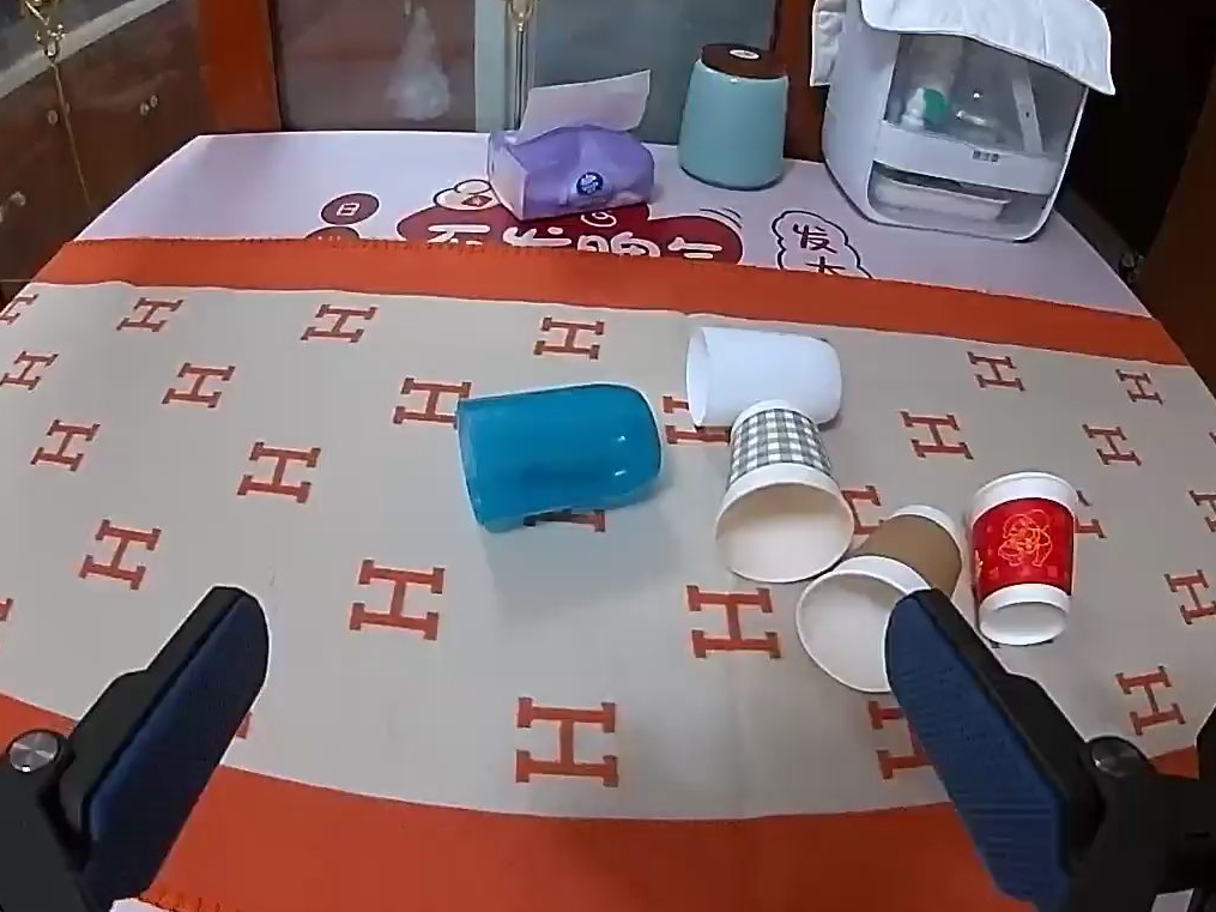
A point further along the ray from the red paper cup near column 1021, row 513 past the purple tissue pack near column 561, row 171 lies on which side of the purple tissue pack, right or left?
left
Were both items moved onto the same ray from the camera without changing their distances, which would be the occluder, the red paper cup near column 1021, row 513 or the purple tissue pack?
the red paper cup
If the column index for the red paper cup near column 1021, row 513 were accidentally copied from the purple tissue pack, would it be too small or too large, with columns numbered left to right?
too small
A robot must accept the correct claim about distance to the camera. Which does it accept: the purple tissue pack is nearer or the red paper cup near column 1021, row 513 is nearer?
the red paper cup is nearer
